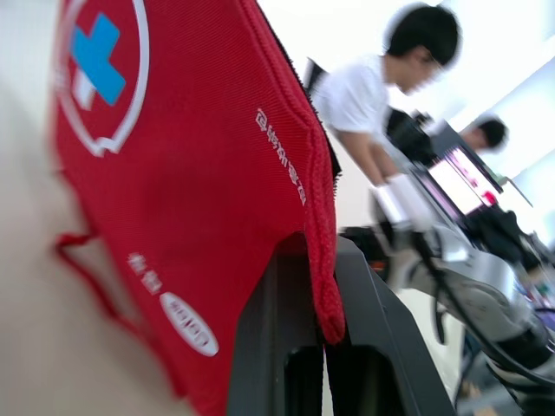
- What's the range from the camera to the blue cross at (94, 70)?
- 0.158 meters
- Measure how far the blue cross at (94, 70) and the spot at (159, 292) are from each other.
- 0.110 meters
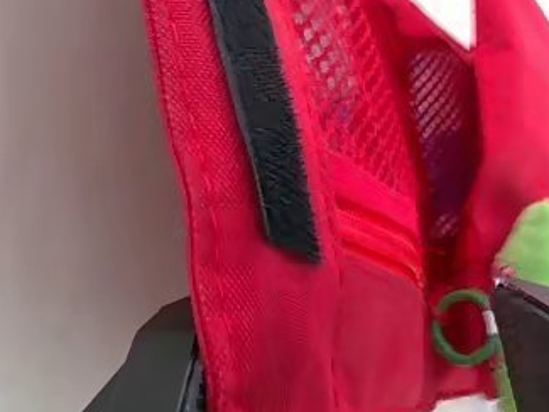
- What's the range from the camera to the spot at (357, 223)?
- 0.125 meters
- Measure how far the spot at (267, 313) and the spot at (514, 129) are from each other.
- 0.163 meters
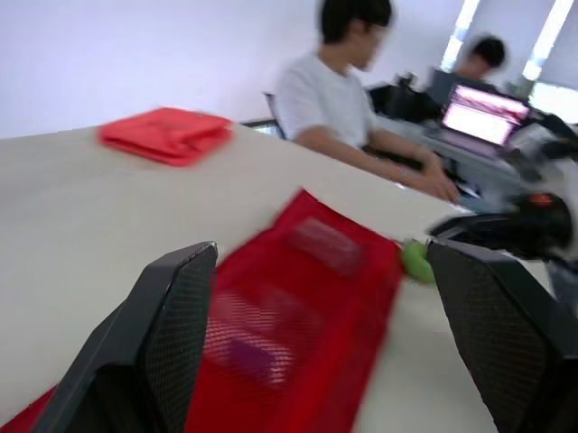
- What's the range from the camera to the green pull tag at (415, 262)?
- 0.411 meters
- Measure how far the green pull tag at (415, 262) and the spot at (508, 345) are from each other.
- 0.362 meters
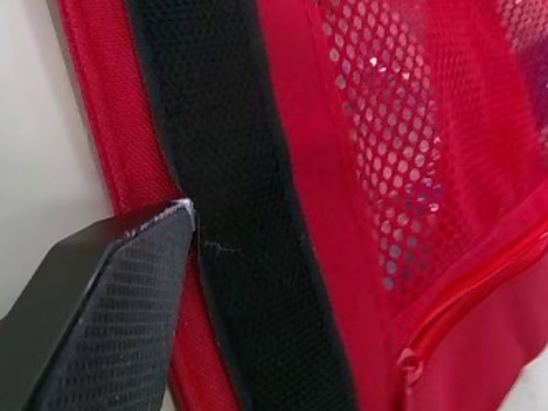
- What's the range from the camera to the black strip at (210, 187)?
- 0.109 meters
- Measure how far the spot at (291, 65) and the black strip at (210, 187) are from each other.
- 0.031 meters
